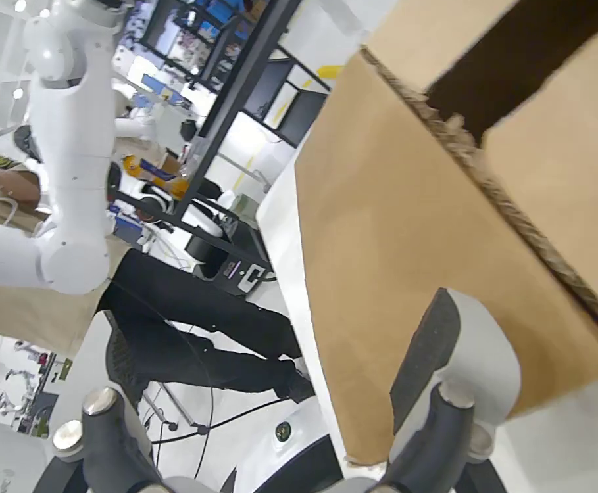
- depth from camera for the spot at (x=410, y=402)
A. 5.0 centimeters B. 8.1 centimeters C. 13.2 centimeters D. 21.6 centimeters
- B.
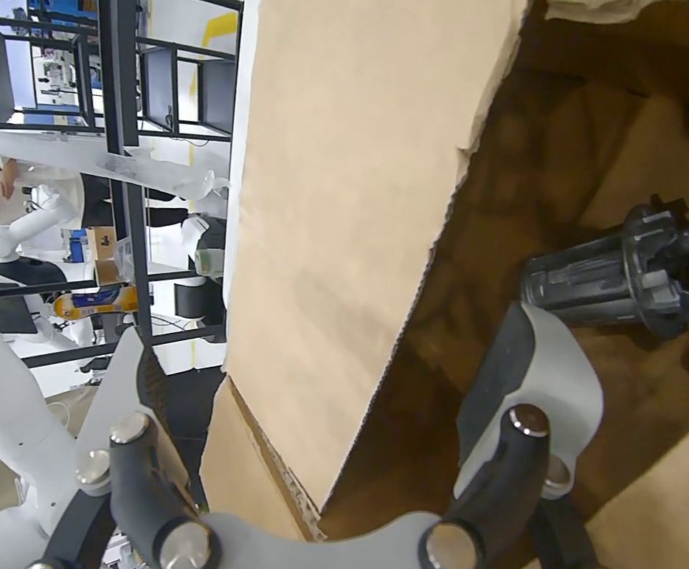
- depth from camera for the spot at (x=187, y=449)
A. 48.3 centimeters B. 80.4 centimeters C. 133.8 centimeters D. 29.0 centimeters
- B.
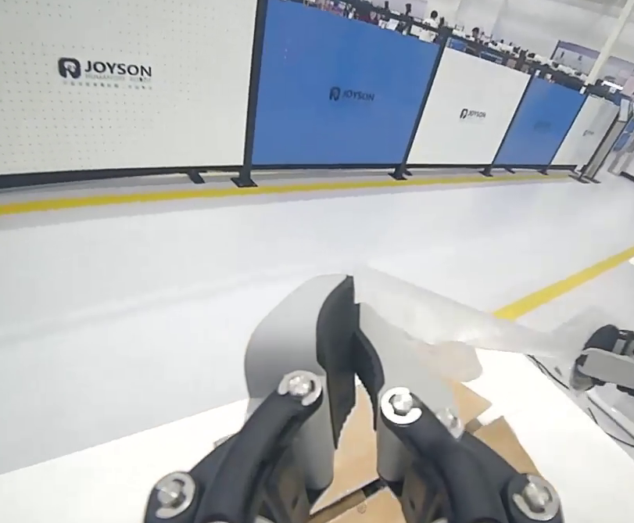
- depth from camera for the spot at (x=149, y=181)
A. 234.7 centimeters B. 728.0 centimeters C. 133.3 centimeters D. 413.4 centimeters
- A.
